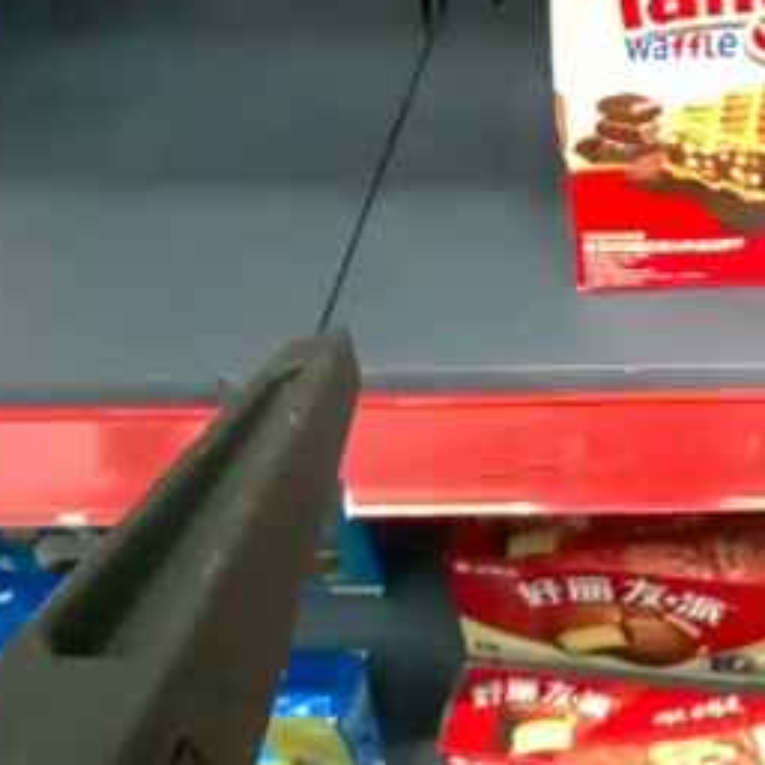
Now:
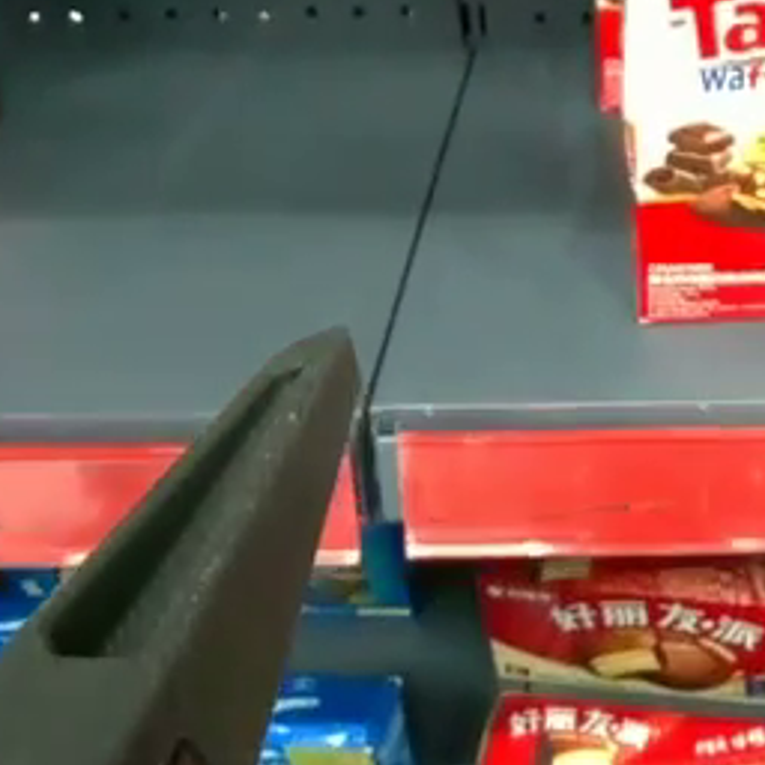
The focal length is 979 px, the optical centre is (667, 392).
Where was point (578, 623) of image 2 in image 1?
[545, 598]
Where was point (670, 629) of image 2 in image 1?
[635, 604]
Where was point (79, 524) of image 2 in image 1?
[38, 485]
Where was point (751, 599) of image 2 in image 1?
[714, 575]
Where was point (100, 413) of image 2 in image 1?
[45, 377]
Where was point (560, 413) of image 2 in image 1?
[494, 377]
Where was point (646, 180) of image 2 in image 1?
[577, 149]
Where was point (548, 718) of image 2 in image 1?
[511, 690]
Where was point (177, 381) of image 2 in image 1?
[123, 346]
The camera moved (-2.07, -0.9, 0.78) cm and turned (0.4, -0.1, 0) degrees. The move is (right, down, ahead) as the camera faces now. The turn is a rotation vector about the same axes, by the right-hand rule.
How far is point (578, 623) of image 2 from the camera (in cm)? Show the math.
Same point in image 1: (545, 598)
Lens distortion: small
Corrected for the turn = (545, 598) rotated by (-0.4, 0.1, 0) degrees = (547, 605)
Disparity in x = 547 - 578 = -31 px
Pixels from centre = 547 - 667 = -120 px
Depth = (focal length * move right - pixels from centre * move ahead) / disparity = (979 * (-2.07) - (-120) * 0.78) / (-31) = (-2026.53 - (-93.6)) / (-31) = -1932.93 / (-31) = 62.4 cm
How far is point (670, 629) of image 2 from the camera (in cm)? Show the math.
Same point in image 1: (635, 604)
Lens distortion: small
Corrected for the turn = (635, 604) rotated by (-0.4, 0.1, 0) degrees = (637, 611)
Disparity in x = 637 - 670 = -33 px
Pixels from centre = 637 - 667 = -30 px
Depth = (focal length * move right - pixels from centre * move ahead) / disparity = (979 * (-2.07) - (-30) * 0.78) / (-33) = (-2026.53 - (-23.4)) / (-33) = -2003.13 / (-33) = 60.7 cm
